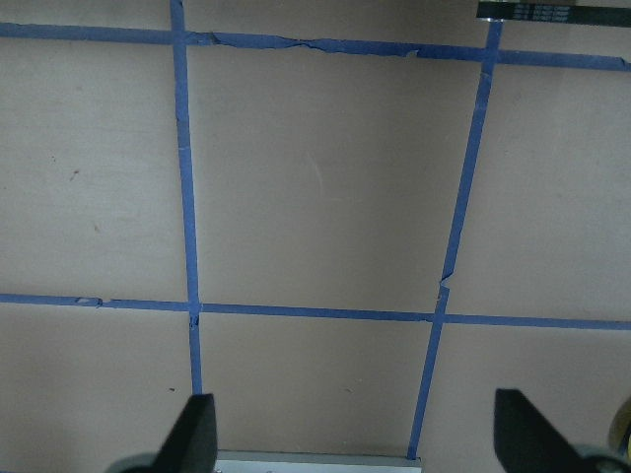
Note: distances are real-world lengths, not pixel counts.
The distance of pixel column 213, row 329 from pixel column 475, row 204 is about two hundred seventy-nine millimetres.
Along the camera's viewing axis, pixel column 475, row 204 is four hundred five millimetres out.
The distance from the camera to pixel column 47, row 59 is three hundred fifty-six millimetres.
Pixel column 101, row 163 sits three hundred eighty-nine millimetres from the camera.
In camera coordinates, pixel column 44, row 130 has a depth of three hundred seventy-eight millimetres.
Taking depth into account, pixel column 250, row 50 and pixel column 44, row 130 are one hundred eighty-five millimetres apart.
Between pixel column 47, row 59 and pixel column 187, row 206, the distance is one hundred fifty-six millimetres.
